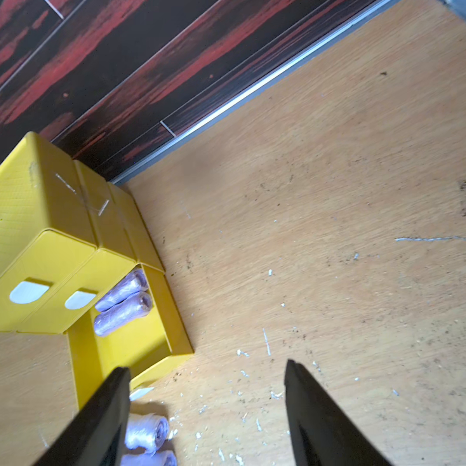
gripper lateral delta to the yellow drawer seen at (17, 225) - Left 233 mm
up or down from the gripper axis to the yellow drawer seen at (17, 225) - Down
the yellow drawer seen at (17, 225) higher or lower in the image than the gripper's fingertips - Higher
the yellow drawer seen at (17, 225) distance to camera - 327 mm
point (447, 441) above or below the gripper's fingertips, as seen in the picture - Below
